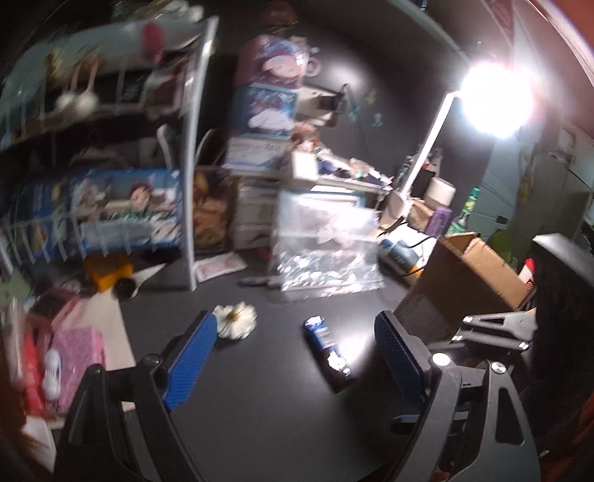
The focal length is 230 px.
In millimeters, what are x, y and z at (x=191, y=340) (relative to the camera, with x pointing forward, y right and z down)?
(86, -46, 39)

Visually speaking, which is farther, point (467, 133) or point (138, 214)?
point (467, 133)

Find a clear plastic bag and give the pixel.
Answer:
(327, 248)

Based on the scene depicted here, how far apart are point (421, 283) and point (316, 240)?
0.616 feet

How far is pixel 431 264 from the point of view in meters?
0.255

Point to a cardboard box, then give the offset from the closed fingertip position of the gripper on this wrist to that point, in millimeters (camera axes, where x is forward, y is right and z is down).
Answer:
(468, 274), offset (75, 198, -7)

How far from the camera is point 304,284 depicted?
1.195 ft

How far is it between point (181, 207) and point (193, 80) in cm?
14.6

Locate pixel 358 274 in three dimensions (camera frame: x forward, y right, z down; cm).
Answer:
(42.2, 11.8, 4.5)

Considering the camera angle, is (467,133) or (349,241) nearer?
(349,241)

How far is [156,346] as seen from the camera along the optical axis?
0.751 ft

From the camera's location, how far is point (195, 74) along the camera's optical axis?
152 millimetres

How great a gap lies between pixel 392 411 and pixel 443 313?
147 millimetres

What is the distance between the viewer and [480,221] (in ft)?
3.053

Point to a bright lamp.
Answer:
(494, 100)

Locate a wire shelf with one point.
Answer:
[111,185]

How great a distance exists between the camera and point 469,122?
49.8cm

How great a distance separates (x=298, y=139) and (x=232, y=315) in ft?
1.071

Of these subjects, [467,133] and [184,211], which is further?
[467,133]

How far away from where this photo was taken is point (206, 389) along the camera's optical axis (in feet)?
0.683

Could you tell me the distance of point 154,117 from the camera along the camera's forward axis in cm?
30.7

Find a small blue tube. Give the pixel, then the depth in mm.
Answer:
(324, 339), 291 mm

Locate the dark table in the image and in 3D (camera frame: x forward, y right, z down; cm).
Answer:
(260, 389), at (22.6, -4.2, 16.2)
